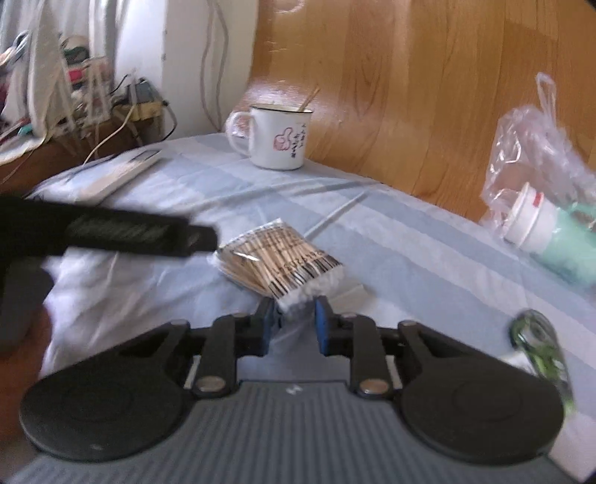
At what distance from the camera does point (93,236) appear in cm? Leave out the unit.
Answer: 8.4
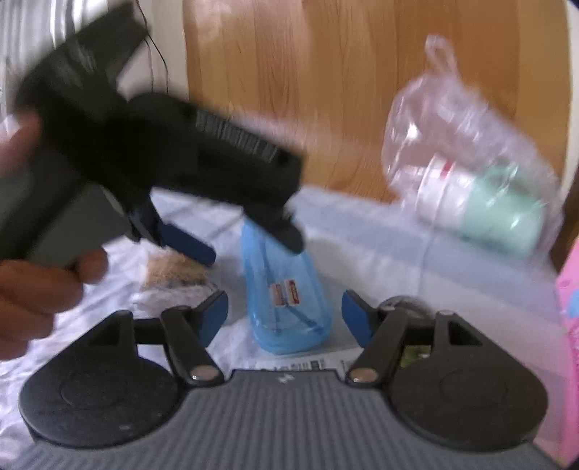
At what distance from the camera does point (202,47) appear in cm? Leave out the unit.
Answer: 48.0
